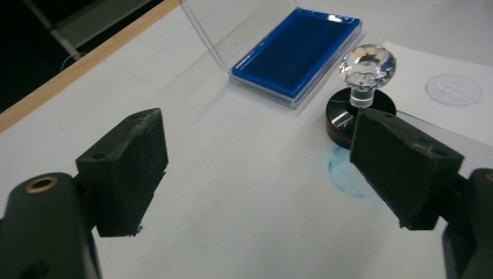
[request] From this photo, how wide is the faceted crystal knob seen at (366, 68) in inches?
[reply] 1 in.
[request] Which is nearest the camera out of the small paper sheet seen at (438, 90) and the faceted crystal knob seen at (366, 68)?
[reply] The faceted crystal knob.
